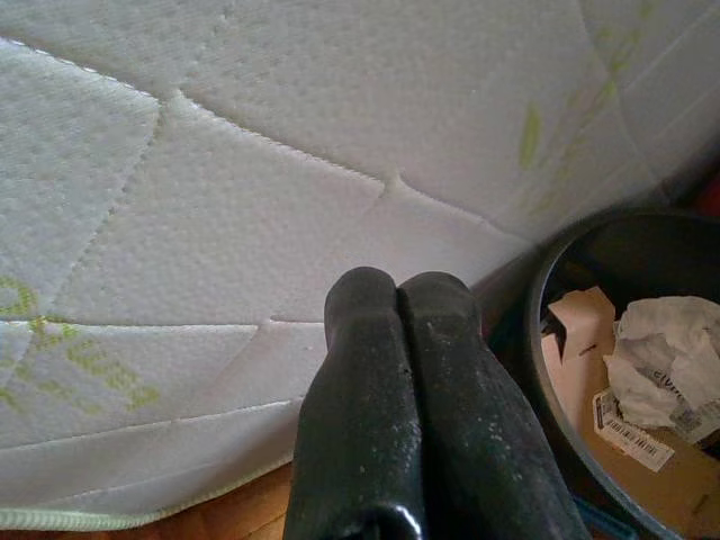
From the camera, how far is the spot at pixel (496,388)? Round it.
6 centimeters

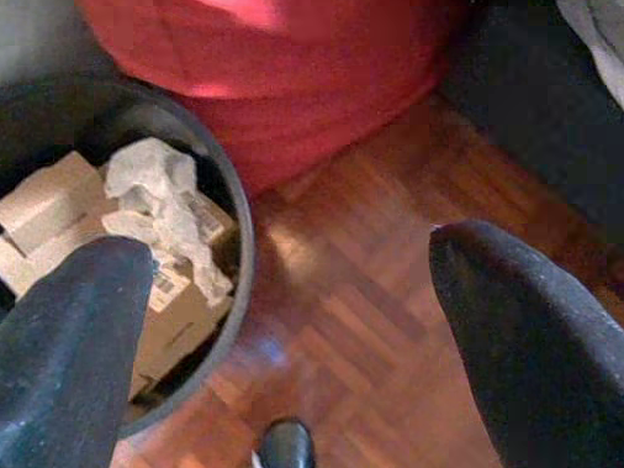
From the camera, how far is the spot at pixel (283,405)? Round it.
63 centimeters

